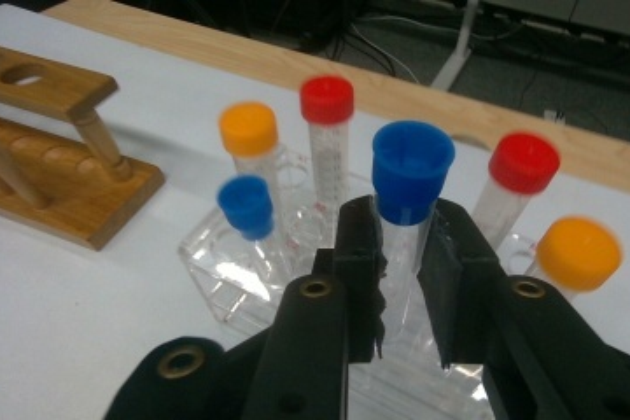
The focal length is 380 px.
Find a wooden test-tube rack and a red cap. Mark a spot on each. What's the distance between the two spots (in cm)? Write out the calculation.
Wooden test-tube rack: pixel (72, 188), depth ≈ 25.2 cm
Red cap: pixel (525, 160), depth ≈ 12.3 cm
Offset in the image plane ≈ 24.6 cm
Depth offset = 25.2 − 12.3 = 12.9 cm
Distance = √(offset in the image plane² + depth offset²) = √(24.6² + 12.9²) = 27.8 cm
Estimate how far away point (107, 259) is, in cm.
23.5
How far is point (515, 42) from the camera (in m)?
1.737
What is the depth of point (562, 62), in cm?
166.6
